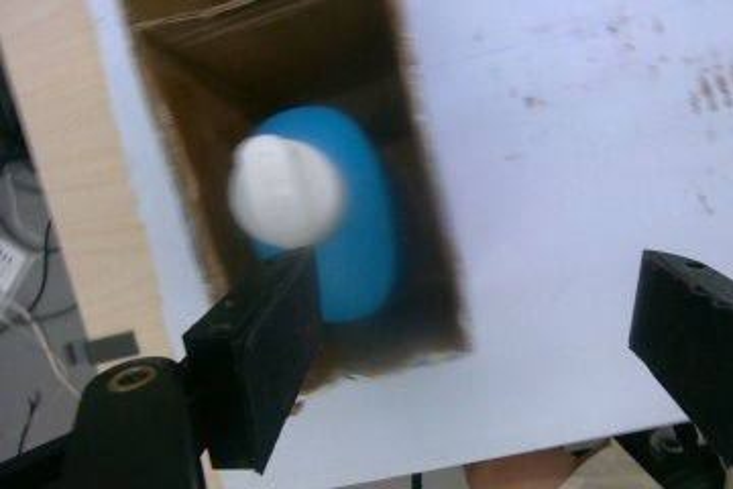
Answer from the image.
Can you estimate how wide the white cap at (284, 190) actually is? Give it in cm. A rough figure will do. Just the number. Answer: 3
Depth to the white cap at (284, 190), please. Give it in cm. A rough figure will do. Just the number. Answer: 13
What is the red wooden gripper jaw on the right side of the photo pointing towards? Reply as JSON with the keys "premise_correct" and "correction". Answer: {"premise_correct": false, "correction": "The gripper jaw on the right is black, not red."}
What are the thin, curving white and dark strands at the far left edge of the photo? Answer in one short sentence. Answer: They are cables.
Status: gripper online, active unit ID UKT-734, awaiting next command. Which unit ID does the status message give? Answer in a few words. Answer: UKT-734
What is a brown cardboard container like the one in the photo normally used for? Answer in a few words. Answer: Holding or packing things
